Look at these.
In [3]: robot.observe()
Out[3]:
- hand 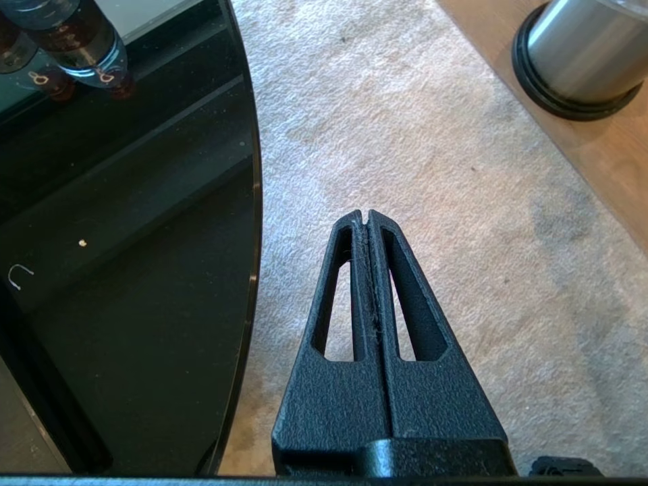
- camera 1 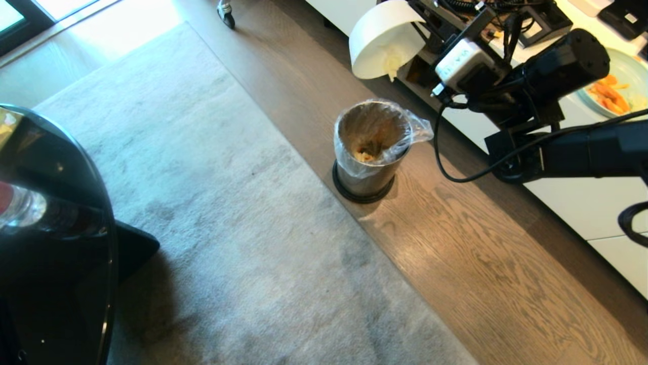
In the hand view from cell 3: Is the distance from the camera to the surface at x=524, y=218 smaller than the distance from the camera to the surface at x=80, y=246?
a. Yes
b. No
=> b
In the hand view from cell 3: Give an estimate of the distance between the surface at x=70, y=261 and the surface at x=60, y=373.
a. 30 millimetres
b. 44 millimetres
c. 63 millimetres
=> c
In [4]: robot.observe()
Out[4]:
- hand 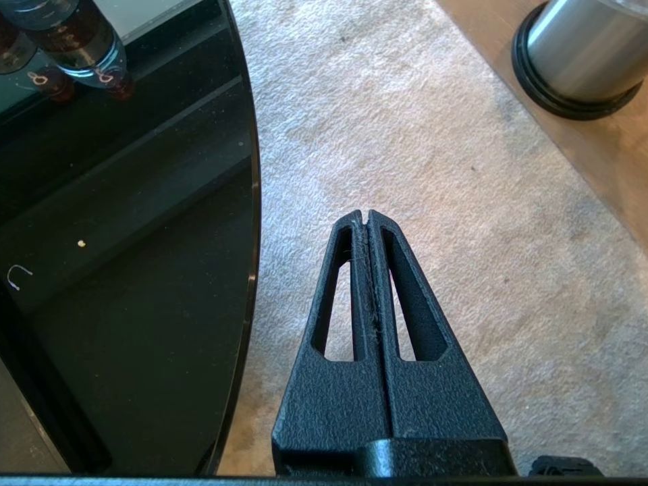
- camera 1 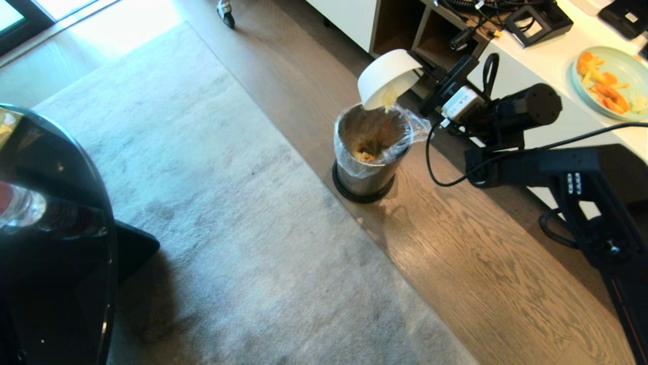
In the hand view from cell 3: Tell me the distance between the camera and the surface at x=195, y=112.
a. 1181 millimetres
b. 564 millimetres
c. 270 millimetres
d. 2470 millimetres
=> c
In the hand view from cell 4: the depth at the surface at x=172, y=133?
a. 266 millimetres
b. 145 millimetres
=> a
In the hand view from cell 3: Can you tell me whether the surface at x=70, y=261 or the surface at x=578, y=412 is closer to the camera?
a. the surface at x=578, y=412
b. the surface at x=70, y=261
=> b
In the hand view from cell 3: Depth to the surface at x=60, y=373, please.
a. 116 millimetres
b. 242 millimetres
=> b
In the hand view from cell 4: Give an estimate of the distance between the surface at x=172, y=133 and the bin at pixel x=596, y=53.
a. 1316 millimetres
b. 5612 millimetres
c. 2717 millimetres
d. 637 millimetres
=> d
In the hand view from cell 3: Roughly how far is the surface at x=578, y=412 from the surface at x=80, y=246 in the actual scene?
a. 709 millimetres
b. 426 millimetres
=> a
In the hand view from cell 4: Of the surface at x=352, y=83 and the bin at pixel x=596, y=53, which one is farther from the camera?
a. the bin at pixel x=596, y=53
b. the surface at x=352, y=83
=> b
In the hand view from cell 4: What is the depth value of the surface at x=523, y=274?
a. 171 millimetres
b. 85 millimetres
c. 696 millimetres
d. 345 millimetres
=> c
